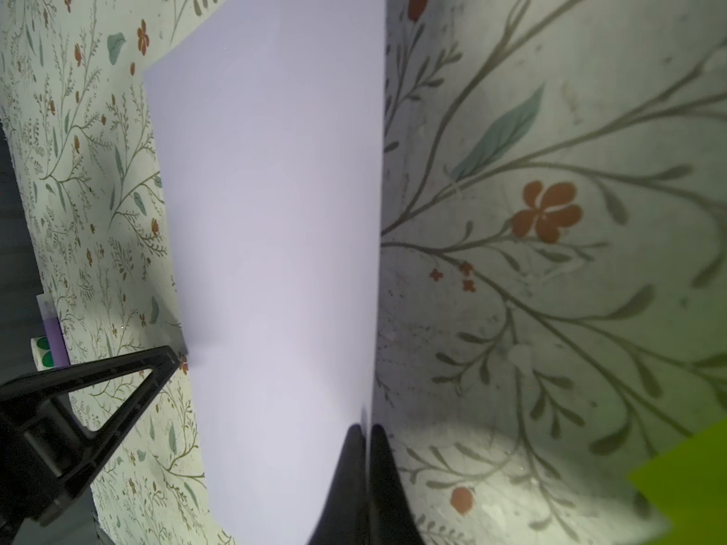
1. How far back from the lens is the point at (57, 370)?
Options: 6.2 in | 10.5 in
6.2 in
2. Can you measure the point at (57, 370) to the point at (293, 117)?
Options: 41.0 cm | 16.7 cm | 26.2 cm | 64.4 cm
16.7 cm
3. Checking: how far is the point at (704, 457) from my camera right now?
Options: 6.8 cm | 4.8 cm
6.8 cm
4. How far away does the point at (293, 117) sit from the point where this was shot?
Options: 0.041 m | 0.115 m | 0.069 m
0.115 m
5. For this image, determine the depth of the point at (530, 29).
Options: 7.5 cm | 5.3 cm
7.5 cm
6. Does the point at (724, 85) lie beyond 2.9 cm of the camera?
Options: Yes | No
Yes
